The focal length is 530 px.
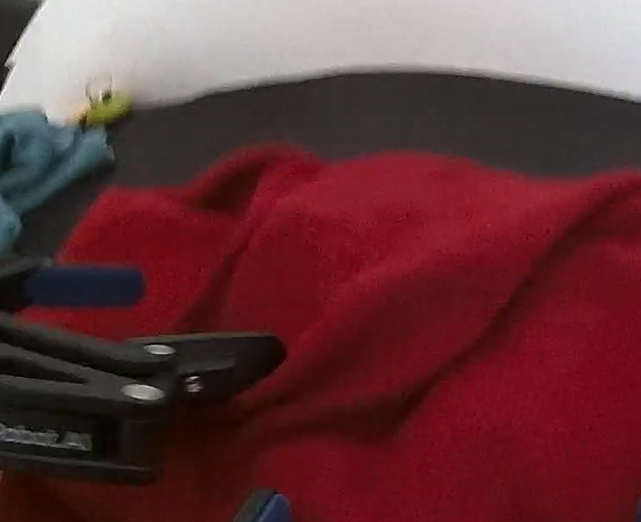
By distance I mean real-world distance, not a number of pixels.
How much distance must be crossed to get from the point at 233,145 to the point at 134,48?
32.2 cm

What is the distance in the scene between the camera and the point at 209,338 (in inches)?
5.66

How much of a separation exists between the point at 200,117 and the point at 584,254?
475mm

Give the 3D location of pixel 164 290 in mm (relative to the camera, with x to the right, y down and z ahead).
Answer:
(-72, 11, 232)

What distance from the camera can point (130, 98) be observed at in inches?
27.10

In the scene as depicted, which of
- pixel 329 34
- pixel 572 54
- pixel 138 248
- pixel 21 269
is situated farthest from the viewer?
pixel 329 34

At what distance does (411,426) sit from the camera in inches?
5.10

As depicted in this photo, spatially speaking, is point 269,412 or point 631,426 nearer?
point 631,426

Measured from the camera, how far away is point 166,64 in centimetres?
62.4

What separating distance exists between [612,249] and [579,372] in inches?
1.80

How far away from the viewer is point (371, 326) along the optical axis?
5.66 inches

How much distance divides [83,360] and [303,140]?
1.055 feet

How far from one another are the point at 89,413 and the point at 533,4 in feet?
1.431

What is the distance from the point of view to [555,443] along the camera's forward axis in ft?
0.365

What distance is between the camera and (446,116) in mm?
401

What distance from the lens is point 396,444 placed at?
0.418 feet

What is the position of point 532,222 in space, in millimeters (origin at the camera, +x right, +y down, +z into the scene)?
(65, -13, 154)

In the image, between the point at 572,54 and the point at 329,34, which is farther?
the point at 329,34

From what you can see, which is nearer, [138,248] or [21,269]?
[21,269]

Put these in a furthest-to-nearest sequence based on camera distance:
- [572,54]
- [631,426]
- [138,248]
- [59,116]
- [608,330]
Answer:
[59,116] > [572,54] > [138,248] > [608,330] > [631,426]

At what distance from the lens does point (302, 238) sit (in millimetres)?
189

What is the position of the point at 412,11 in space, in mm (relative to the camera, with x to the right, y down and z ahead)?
(71, -234, 448)

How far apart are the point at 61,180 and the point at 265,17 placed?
10.35 inches
